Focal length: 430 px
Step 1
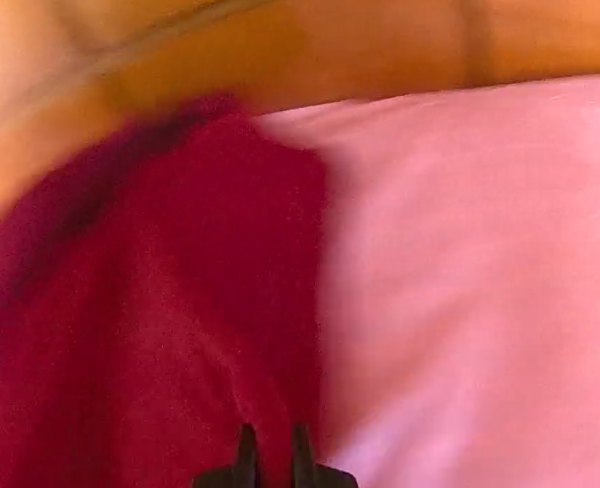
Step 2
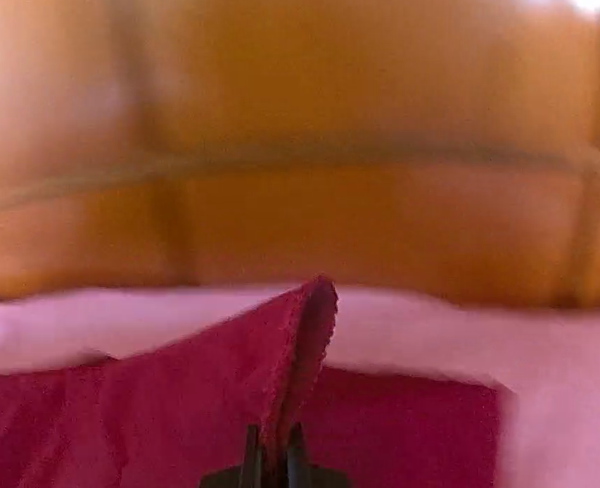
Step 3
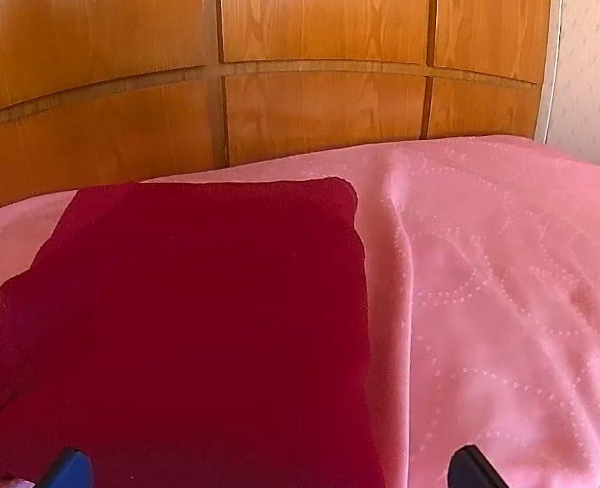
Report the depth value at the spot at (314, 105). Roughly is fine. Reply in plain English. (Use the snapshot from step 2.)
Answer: About 35 centimetres from the camera.
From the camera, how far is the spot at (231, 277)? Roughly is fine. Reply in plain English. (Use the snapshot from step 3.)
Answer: 23 centimetres from the camera.
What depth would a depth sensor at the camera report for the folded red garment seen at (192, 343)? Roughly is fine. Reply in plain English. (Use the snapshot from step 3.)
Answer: That's 19 centimetres.
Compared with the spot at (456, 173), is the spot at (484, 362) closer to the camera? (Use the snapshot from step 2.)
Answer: Yes
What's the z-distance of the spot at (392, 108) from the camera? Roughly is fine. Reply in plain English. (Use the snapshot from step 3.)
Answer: Around 74 centimetres.
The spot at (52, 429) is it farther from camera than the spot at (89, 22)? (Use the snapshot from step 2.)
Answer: No
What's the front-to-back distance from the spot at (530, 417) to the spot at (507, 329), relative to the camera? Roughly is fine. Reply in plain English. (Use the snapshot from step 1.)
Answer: Looks like 3 centimetres.
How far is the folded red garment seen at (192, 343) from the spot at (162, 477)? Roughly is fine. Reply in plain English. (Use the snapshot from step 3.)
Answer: Just about 6 centimetres.
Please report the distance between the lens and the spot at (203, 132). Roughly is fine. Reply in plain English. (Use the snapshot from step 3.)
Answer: I'd say 62 centimetres.
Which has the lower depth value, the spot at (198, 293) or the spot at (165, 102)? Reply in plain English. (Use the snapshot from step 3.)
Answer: That's the spot at (198, 293).
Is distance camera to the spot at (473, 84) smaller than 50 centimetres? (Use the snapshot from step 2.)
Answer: Yes
